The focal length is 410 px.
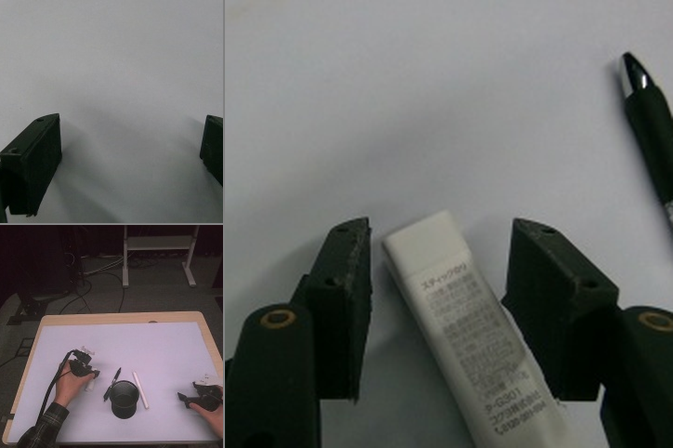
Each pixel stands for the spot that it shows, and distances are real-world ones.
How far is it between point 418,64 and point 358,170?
0.149 ft

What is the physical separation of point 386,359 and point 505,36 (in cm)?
12.0

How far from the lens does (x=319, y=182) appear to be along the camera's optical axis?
4.92 inches

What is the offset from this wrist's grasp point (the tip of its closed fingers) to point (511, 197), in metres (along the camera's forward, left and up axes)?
(0.020, -0.022, 0.016)

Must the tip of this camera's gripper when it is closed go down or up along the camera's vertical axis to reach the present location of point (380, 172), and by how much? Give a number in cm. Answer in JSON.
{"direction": "up", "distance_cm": 2.4}

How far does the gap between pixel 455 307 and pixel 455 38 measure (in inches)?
3.93

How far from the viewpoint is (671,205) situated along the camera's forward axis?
13.5 centimetres

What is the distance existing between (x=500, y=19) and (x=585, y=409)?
5.21 inches

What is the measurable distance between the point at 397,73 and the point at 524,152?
0.169 feet

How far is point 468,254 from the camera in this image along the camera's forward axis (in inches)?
4.14

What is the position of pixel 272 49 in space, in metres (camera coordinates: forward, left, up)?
(0.135, 0.062, 0.061)

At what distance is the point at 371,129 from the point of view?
13.3 cm

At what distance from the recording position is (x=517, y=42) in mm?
152

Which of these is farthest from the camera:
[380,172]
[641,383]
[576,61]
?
[576,61]

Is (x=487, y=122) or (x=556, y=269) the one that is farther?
(x=487, y=122)

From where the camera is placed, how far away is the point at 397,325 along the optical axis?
11.7cm

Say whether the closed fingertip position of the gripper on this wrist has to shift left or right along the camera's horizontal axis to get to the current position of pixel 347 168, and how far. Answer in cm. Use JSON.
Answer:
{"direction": "left", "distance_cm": 3.0}

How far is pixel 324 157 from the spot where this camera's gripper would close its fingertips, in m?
0.05

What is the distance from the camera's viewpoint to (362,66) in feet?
0.46

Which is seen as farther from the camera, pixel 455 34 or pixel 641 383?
pixel 455 34

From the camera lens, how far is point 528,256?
0.292 ft

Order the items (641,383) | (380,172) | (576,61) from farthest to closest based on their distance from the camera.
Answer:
1. (576,61)
2. (380,172)
3. (641,383)

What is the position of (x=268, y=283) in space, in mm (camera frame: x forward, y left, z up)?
(114, 53, -17)

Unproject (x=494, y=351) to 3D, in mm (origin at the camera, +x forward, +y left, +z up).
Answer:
(99, -11, -31)

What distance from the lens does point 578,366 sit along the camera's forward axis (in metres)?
0.07

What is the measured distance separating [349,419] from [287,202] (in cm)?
6.6

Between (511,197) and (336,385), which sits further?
(511,197)
